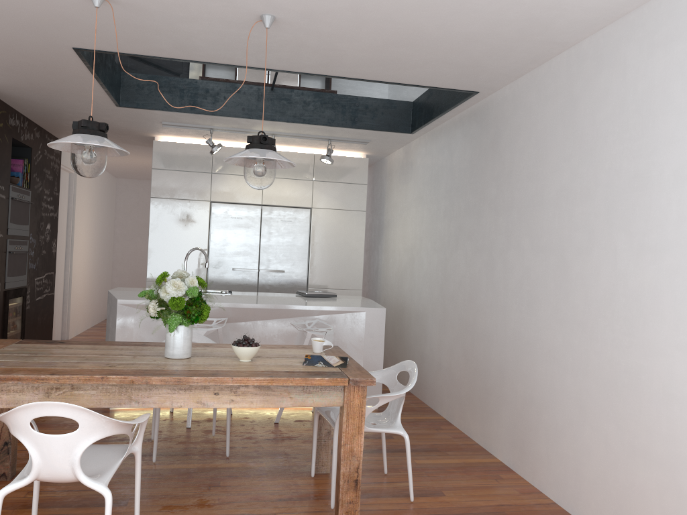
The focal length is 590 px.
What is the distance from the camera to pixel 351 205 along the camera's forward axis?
6.86 metres

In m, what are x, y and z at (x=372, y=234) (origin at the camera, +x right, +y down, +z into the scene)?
(0.37, -0.30, 7.59)

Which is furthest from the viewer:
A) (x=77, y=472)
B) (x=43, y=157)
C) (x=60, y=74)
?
(x=43, y=157)

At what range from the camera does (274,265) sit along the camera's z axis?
6.70m

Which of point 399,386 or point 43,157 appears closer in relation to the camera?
point 399,386

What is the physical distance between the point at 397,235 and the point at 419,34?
3.41 metres

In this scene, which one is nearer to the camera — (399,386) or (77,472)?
(77,472)

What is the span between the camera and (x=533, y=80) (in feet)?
12.2

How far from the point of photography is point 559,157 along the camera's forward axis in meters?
3.36

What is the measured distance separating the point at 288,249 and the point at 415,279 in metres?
1.65

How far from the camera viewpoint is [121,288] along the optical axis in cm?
528

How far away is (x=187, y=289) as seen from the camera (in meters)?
2.92

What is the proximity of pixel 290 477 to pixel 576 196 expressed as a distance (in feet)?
7.33

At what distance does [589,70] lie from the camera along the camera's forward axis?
3125 mm

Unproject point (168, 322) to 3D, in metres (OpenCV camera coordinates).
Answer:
(-0.85, 0.32, 2.89)

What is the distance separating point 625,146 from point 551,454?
170 cm

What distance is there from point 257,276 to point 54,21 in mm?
3756

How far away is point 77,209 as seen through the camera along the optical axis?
805 cm

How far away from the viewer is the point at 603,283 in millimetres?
2922

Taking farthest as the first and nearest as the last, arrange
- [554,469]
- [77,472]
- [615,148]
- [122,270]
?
[122,270]
[554,469]
[615,148]
[77,472]

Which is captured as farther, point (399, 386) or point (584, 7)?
point (399, 386)

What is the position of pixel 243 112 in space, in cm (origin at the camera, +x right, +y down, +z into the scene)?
(-91, -131, 541)

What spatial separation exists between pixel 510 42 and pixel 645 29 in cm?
74
